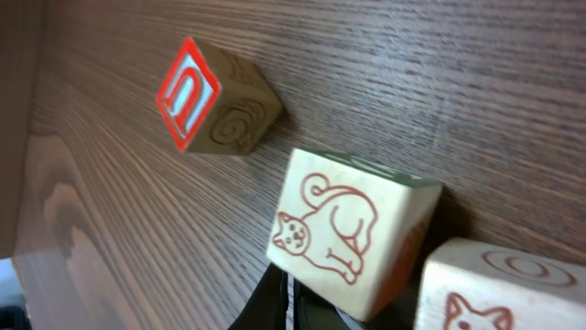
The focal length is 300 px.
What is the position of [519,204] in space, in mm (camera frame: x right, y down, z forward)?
(54, 9, 69)

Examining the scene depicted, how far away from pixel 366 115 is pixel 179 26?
12.5 cm

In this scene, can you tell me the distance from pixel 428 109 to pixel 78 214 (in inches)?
11.39

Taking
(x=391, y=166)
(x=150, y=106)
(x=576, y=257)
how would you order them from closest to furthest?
(x=576, y=257), (x=391, y=166), (x=150, y=106)

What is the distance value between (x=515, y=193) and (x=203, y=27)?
0.476 ft

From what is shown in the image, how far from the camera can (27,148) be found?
1.252 ft

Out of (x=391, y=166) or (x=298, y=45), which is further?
(x=298, y=45)

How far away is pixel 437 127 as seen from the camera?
0.263 feet

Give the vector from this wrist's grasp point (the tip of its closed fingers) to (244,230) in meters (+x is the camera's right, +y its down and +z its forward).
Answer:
(-0.019, -0.007, 0.031)

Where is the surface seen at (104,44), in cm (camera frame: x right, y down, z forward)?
(-14.4, -9.3, 22.8)

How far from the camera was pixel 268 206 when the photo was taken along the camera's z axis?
118 millimetres

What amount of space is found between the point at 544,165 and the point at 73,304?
13.26 inches

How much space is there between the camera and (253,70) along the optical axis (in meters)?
0.12

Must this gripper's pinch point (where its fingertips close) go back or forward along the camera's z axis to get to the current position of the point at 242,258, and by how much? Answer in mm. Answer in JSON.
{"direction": "forward", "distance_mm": 32}

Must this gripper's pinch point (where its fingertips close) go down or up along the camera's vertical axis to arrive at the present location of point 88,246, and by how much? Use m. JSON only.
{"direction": "down", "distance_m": 0.032}

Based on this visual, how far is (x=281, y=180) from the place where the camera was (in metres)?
0.11

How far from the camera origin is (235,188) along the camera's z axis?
0.13 m

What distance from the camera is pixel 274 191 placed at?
116 mm

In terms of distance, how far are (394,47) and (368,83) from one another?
0.01m

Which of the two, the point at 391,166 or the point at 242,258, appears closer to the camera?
the point at 391,166

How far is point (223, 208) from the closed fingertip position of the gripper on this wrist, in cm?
5.2

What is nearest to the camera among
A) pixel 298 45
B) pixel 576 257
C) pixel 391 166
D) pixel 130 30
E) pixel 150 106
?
pixel 576 257

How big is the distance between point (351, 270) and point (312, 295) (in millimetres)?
13

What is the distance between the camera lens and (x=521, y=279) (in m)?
0.05

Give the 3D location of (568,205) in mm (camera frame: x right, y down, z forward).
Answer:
(60, 9, 64)

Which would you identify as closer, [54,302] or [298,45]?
[298,45]

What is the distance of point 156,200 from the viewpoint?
17.3 centimetres
